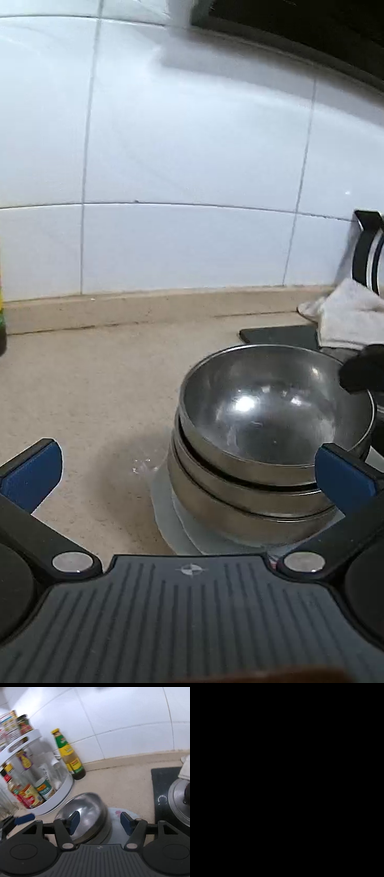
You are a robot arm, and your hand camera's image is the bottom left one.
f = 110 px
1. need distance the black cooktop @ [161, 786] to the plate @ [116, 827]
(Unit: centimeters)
19.6 cm.
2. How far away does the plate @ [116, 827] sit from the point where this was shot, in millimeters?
250 mm.
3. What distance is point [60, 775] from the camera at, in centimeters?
49.0 cm.
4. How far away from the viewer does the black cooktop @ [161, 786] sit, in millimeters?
305 mm.
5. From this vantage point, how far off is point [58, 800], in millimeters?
426 mm.
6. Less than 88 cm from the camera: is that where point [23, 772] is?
Yes.
